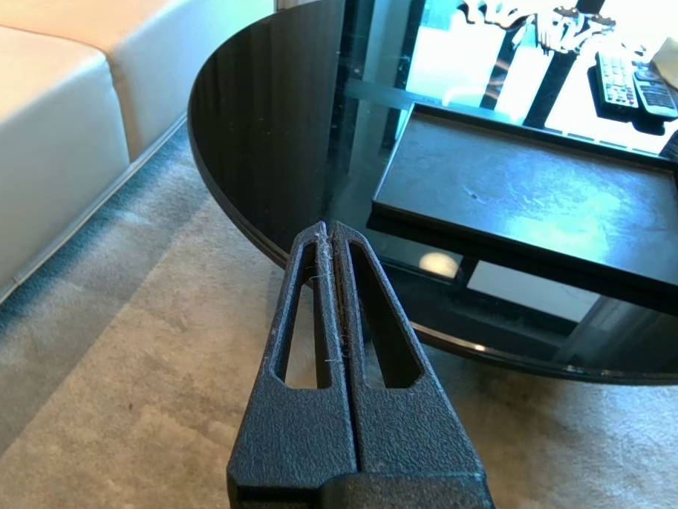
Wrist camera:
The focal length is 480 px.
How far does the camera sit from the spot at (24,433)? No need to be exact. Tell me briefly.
Maybe 756 millimetres.
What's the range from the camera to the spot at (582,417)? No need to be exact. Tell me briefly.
Around 904 millimetres.
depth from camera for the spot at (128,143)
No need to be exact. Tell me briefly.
That's 1034 millimetres.
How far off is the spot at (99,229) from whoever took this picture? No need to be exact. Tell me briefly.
Depth: 1110 millimetres.
